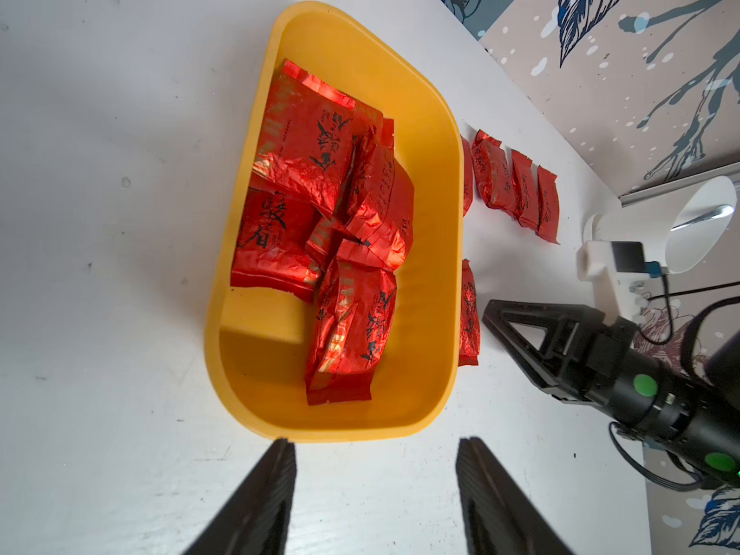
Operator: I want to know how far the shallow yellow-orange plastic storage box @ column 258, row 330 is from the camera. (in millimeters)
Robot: Close to 207 millimeters.
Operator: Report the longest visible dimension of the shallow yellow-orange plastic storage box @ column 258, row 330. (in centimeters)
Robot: It's 24.2 centimeters long.
